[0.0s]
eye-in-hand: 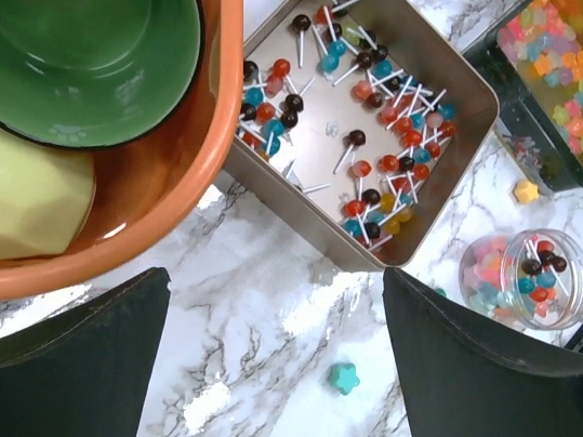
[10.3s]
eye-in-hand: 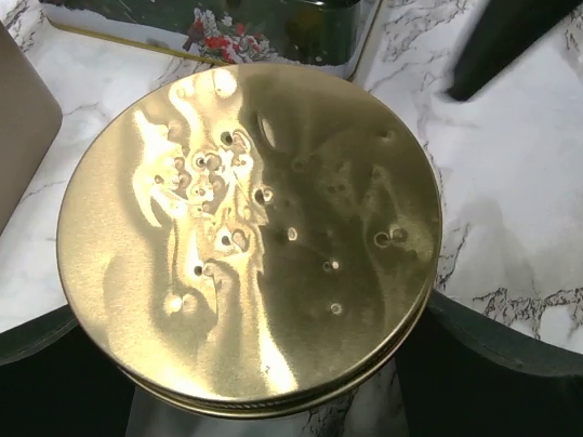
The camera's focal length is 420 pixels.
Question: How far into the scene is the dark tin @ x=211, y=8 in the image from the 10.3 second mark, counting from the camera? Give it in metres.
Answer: 0.181 m

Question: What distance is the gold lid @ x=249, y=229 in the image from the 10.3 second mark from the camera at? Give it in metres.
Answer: 0.088 m

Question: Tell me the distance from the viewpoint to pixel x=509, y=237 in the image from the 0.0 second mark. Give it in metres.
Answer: 0.371 m

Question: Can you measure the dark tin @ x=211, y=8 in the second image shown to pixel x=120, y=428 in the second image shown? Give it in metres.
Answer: 0.163 m

